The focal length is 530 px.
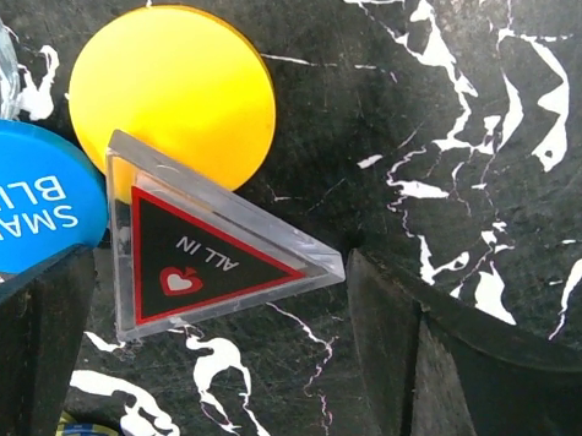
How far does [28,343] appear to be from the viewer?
10.2 centimetres

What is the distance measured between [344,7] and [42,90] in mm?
76

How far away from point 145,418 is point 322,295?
0.086m

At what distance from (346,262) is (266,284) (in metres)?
0.025

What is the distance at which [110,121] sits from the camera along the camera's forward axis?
0.125 metres

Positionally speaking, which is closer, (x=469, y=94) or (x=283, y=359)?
(x=469, y=94)

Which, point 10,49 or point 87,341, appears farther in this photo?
point 87,341

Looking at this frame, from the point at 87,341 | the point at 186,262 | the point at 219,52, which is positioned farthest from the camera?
the point at 87,341

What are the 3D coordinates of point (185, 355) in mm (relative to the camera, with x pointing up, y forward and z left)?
(-46, 177, 35)

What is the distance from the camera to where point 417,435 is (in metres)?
0.096

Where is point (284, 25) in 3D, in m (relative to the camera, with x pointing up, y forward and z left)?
(0.044, 0.119, 0.002)

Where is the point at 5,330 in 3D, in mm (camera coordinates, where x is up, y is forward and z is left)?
(-20, 91, 51)

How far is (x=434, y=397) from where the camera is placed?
0.087m

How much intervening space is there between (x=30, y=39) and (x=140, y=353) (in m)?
0.105

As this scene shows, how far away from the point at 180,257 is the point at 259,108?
44 millimetres

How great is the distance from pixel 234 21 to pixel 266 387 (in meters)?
0.123

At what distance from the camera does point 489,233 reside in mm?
151

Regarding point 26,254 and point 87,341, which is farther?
point 87,341

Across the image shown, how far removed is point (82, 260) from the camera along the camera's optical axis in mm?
137

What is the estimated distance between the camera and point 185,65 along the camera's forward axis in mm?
118

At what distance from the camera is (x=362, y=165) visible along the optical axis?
5.48 inches

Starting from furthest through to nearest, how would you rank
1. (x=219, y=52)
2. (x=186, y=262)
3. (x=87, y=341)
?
(x=87, y=341), (x=186, y=262), (x=219, y=52)

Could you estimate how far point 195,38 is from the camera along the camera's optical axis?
4.53 inches
